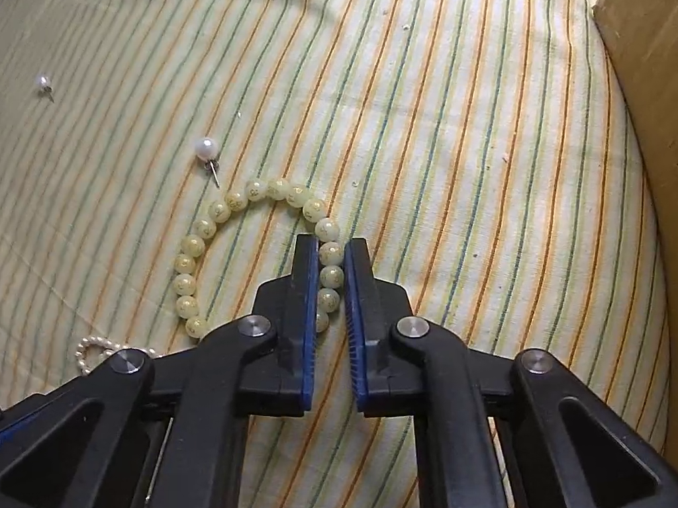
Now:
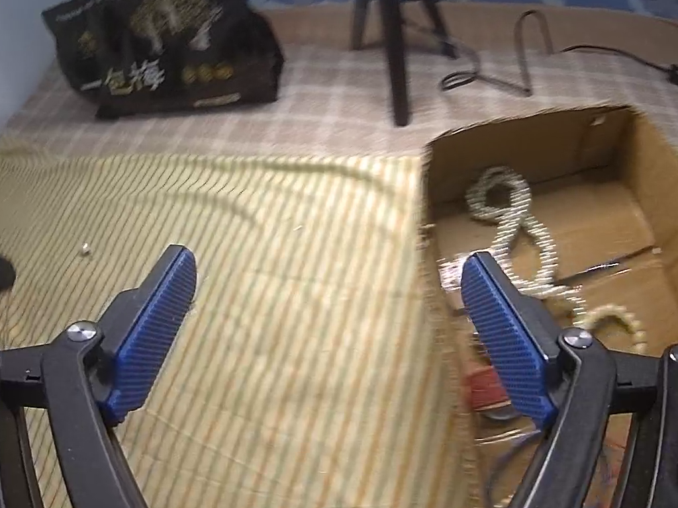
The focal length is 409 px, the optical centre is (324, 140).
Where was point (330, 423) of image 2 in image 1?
hidden
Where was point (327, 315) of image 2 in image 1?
[473, 185]
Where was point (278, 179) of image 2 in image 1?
out of view
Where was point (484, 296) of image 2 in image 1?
on the gripper
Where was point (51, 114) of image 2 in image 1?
out of view
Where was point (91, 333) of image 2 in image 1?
on the gripper
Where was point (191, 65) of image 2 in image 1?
out of view
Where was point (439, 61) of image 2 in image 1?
out of view
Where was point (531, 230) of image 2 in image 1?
out of view
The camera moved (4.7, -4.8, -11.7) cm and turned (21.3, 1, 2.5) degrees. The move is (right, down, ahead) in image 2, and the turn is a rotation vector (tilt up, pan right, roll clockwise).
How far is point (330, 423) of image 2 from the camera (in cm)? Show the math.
Match in image 1: hidden, so can't triangulate
Estimated depth ≈ 18.4 cm
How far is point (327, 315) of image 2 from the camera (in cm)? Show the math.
Match in image 1: (473, 185)
Lens distortion: too large to triangulate
Estimated depth ≈ 23.3 cm
